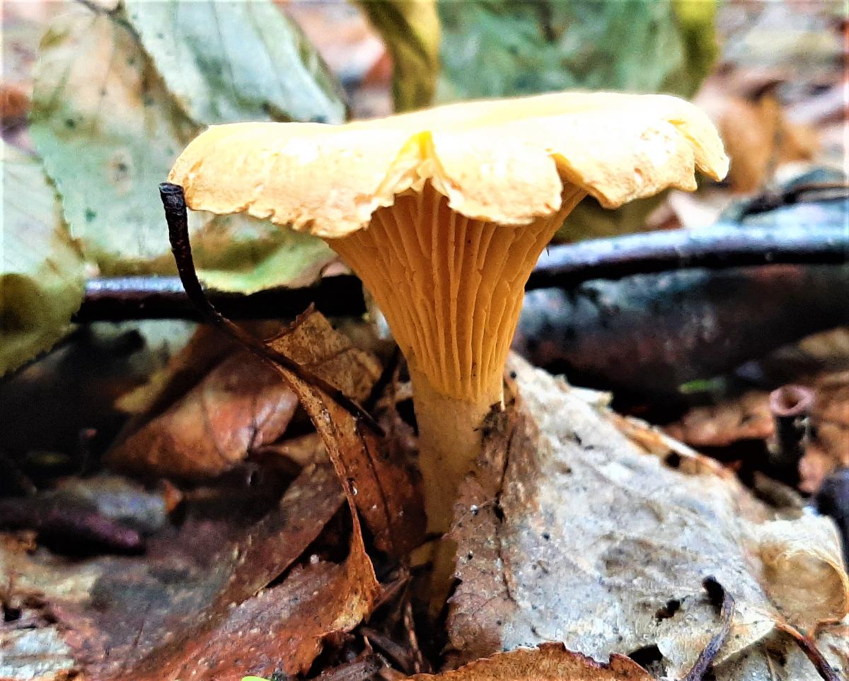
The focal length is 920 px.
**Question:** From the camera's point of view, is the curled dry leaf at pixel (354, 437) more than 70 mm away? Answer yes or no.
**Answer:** Yes.

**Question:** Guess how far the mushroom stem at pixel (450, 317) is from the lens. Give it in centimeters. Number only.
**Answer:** 8.7

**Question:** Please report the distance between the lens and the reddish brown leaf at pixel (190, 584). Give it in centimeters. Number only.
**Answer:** 9.7

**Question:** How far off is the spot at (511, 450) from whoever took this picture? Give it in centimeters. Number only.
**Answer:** 9.7

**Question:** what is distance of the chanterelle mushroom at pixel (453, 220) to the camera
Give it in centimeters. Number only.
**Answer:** 7.7

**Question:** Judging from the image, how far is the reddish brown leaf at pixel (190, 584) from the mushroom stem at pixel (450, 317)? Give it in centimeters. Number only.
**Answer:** 4.0

